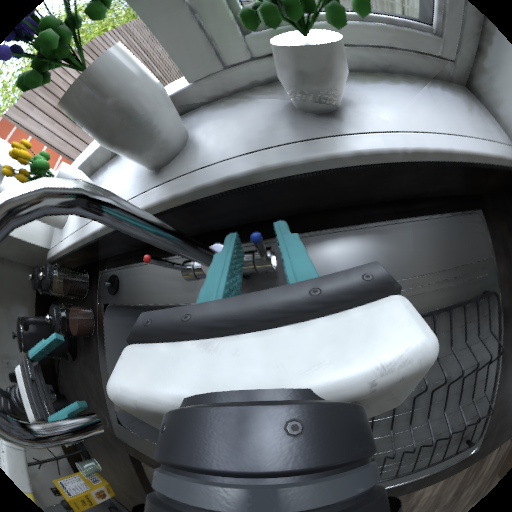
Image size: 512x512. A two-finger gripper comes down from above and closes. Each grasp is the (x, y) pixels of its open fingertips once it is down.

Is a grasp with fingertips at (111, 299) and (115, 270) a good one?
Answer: Yes

